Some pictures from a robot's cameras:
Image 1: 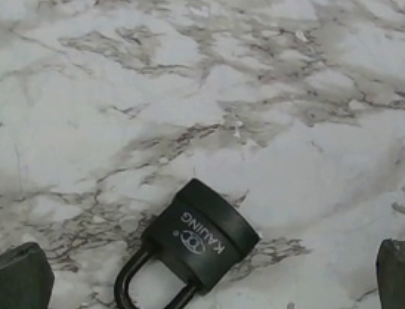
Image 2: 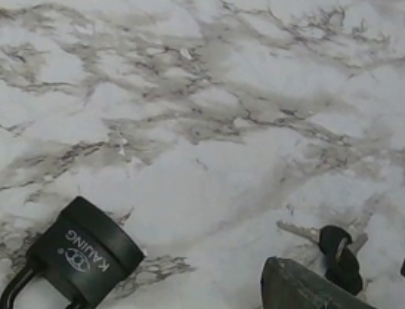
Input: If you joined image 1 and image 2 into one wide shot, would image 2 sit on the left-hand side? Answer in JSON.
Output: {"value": "no"}
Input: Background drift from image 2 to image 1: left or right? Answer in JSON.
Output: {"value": "right"}
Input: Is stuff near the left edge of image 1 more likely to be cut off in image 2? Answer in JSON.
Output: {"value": "yes"}
